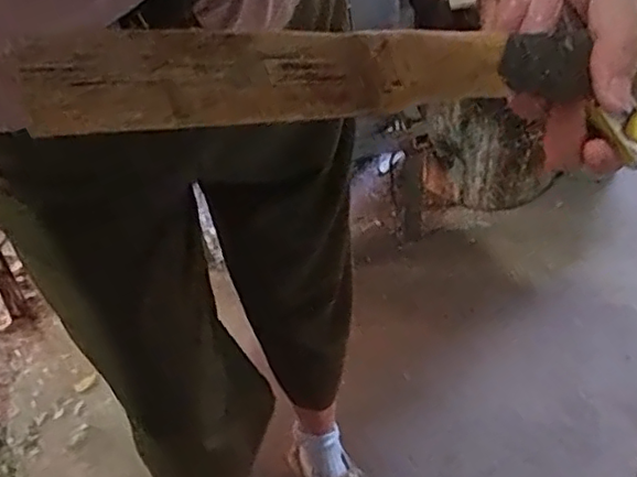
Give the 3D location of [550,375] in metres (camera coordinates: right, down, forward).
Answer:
(0.450, 0.265, 1.180)

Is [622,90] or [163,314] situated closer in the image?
[622,90]

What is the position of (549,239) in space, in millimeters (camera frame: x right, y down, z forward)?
(539, 2, 1436)

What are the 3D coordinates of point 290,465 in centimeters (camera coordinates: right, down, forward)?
(-4.5, 38.0, 106.2)

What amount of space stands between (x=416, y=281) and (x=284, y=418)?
1.434 ft

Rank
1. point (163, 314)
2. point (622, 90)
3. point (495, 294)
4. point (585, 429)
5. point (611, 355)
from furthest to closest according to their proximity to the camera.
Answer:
point (495, 294) > point (611, 355) > point (585, 429) > point (163, 314) > point (622, 90)

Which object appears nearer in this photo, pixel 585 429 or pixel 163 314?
pixel 163 314

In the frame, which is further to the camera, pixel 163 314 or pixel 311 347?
pixel 311 347

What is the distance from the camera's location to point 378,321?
4.164ft

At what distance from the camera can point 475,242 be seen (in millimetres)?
1430

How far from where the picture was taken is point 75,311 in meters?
0.578

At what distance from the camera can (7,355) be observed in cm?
133.8

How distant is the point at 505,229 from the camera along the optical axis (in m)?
1.469

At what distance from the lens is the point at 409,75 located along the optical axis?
0.226 meters

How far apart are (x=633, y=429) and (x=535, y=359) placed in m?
0.226

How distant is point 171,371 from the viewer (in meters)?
0.599

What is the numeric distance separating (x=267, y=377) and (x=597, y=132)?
74.2 centimetres

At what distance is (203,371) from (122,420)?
2.124 feet

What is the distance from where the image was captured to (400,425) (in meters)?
1.116

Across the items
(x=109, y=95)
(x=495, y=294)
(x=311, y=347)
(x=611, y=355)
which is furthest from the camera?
(x=495, y=294)

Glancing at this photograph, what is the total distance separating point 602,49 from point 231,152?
1.200 ft

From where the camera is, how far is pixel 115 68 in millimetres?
199

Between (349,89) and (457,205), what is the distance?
1335 millimetres
